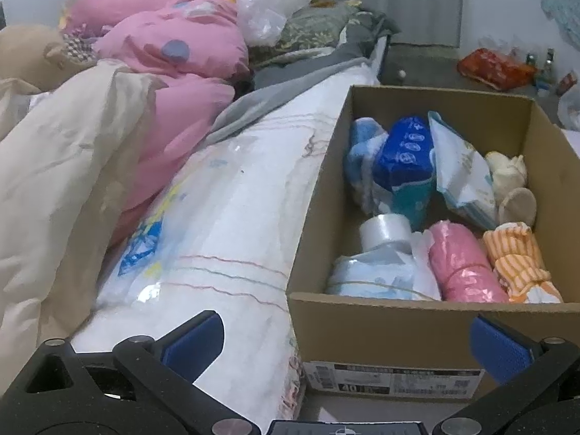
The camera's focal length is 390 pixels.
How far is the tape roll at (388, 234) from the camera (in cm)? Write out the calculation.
Physical size ≈ 4.3 cm
Opposite edges: (359, 235), (410, 227)
Apparent size = √((410 - 359)² + (235 - 227)²) = 52 px
Distance from the camera = focal length × physical size / apparent size = 390 × 4.3 / 52 = 32.2 cm
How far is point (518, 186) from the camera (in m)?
0.365
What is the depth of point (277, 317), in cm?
24.7
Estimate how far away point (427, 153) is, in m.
0.359
